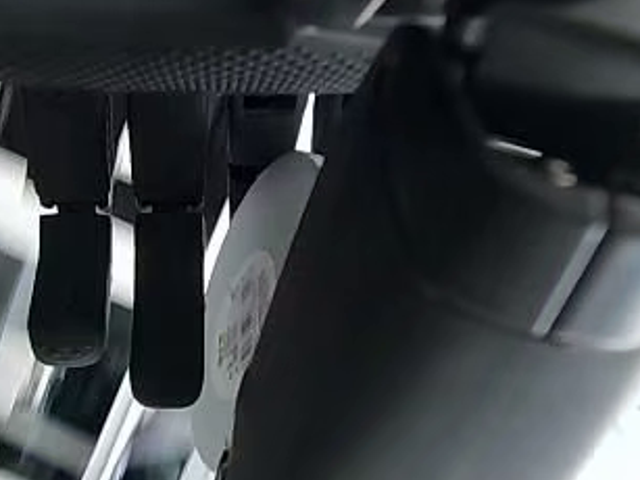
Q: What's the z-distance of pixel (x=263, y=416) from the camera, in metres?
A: 0.065 metres
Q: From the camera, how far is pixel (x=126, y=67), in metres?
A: 0.069 metres
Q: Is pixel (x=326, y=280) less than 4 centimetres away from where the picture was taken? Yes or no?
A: no
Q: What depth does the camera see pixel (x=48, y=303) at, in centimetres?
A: 12.8 centimetres
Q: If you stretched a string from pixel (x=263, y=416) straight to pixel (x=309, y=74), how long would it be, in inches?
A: 1.5 inches
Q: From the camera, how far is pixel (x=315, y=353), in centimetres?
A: 5.8 centimetres
